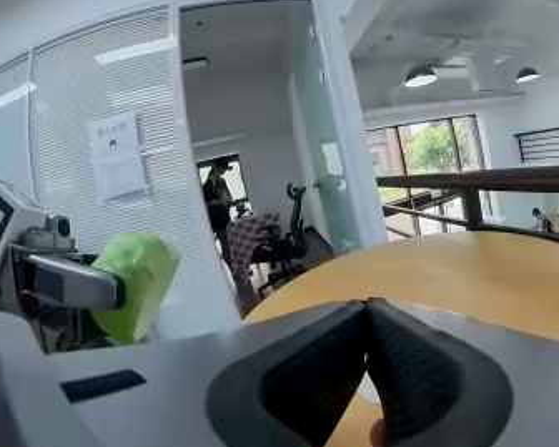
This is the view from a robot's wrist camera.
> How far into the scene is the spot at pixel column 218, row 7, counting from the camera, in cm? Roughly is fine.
The spot at pixel column 218, row 7 sits about 134 cm away.
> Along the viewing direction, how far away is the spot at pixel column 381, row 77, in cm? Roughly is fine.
I'd estimate 393 cm.
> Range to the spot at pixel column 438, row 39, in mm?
About 3144 mm.
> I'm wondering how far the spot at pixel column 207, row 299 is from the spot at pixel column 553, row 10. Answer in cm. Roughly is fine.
Looks like 678 cm.
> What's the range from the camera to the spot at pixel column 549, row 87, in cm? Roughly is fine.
Approximately 291 cm.
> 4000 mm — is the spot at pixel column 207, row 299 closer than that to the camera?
Yes.
